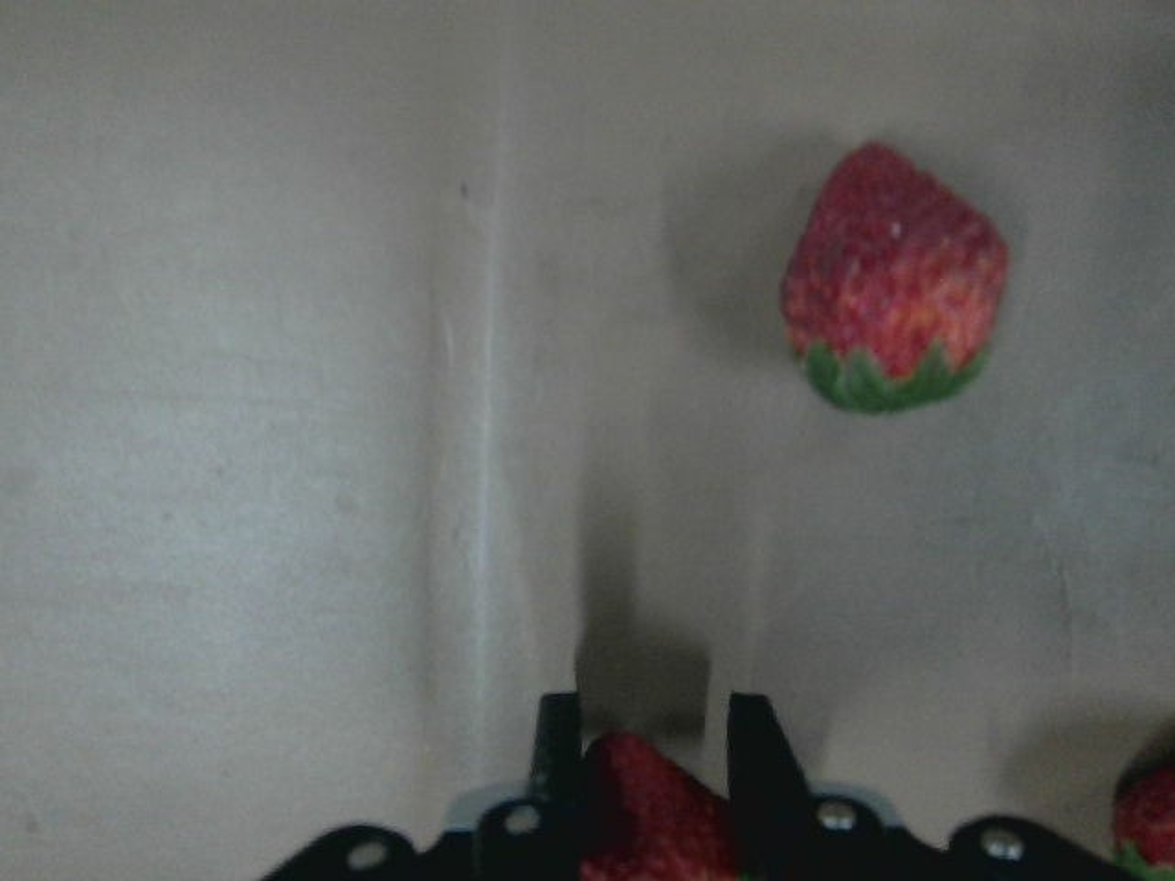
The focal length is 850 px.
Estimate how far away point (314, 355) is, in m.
0.146
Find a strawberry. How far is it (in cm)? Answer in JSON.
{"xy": [891, 292], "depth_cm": 11.6}
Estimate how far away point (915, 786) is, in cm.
16.5
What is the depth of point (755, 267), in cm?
14.2
